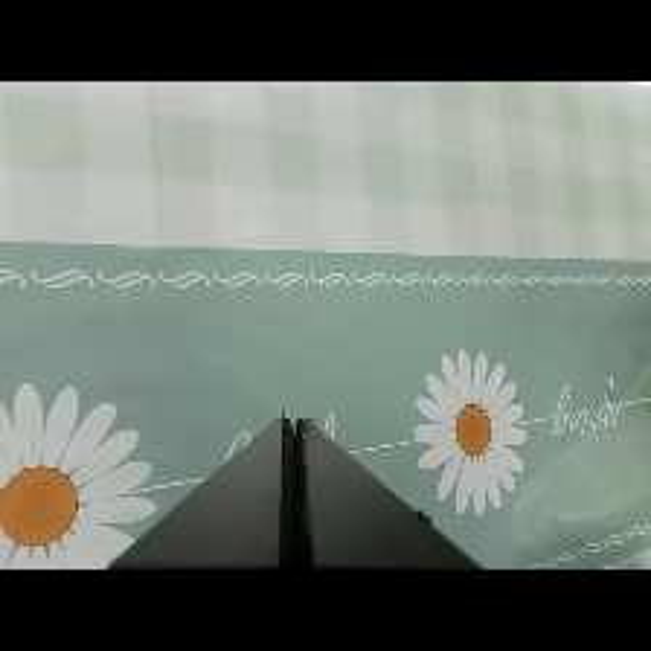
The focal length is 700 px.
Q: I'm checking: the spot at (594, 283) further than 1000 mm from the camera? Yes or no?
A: No.
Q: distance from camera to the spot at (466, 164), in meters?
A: It's about 0.533 m away.
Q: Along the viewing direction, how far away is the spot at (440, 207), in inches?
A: It's roughly 20.1 in from the lens.
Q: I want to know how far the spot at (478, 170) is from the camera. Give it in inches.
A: Depth: 21.3 in.
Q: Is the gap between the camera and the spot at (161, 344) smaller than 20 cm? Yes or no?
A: No.
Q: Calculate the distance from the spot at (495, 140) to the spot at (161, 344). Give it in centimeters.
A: Somewhere around 33.1 cm.
